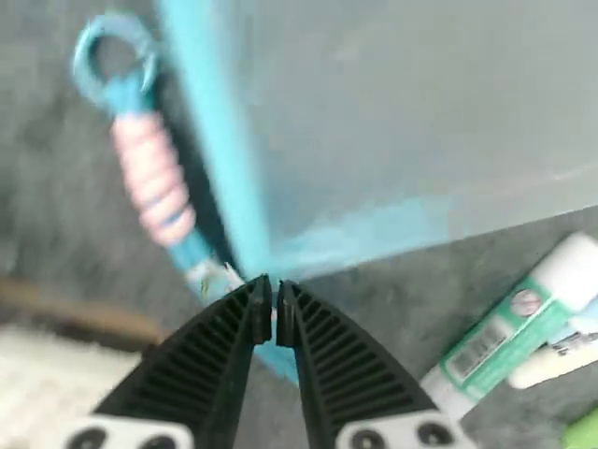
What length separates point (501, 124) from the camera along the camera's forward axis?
13.7 cm

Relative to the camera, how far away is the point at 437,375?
0.165 meters

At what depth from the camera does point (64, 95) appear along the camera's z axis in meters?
0.129

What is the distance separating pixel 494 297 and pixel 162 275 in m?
0.125

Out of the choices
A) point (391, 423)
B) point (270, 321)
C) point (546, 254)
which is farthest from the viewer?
point (546, 254)

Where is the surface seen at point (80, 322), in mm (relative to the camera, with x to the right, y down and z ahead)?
(-85, 37, 159)

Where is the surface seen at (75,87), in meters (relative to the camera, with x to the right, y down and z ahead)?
(-0.070, -0.042, 0.128)

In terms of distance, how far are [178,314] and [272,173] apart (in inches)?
2.58

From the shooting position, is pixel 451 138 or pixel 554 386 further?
pixel 554 386

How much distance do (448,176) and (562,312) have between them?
0.206ft

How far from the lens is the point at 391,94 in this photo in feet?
0.434

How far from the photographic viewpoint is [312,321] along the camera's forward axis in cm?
11.0

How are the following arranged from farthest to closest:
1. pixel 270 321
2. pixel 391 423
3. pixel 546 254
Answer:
1. pixel 546 254
2. pixel 270 321
3. pixel 391 423

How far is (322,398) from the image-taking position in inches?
3.33

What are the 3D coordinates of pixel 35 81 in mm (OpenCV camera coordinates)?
(-82, -43, 128)

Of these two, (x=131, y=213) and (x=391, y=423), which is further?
(x=131, y=213)

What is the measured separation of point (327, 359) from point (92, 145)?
10.0cm

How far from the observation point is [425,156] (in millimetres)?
140

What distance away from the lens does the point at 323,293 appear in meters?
0.158

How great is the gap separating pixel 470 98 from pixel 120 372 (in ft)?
0.506

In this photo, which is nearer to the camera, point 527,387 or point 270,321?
point 270,321

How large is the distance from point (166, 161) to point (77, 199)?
35 millimetres

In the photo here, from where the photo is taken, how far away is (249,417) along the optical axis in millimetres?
179
